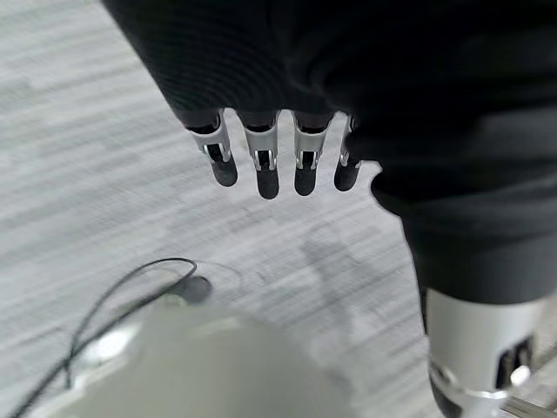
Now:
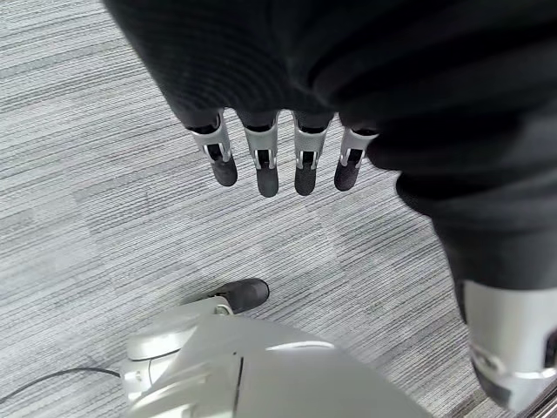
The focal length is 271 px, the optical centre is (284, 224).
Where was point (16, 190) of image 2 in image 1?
hidden
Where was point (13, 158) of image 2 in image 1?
hidden
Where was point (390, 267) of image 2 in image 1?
hidden
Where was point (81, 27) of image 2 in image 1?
out of view
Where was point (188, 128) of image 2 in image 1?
on the gripper
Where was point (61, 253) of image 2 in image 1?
hidden
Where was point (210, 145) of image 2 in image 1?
on the gripper
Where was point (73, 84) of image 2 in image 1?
hidden
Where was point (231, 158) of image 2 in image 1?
on the gripper
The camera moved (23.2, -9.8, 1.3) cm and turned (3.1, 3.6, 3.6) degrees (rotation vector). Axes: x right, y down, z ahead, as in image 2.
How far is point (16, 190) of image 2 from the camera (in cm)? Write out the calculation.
In image 1: hidden, so can't triangulate
Depth: about 46.9 cm
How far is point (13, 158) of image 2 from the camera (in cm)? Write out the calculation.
In image 1: hidden, so can't triangulate
Depth: about 47.6 cm
